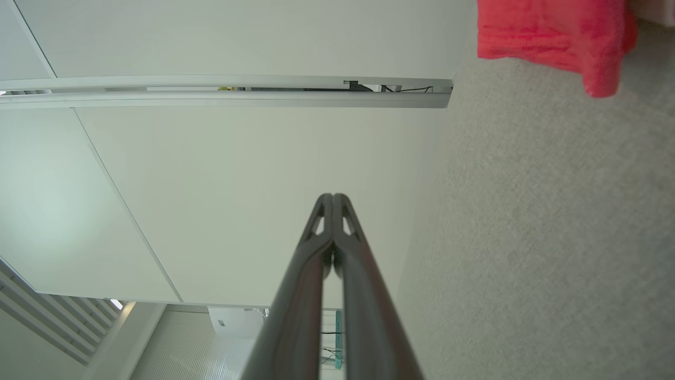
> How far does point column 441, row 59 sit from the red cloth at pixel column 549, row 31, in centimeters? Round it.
54 centimeters or so.
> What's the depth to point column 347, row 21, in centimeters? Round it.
Close to 56 centimeters.
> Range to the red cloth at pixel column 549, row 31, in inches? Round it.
Approximately 5 inches.
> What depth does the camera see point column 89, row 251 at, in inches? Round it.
It's about 40 inches away.
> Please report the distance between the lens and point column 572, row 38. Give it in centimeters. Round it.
Depth: 11 centimeters.
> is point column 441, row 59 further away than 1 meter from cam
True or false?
false
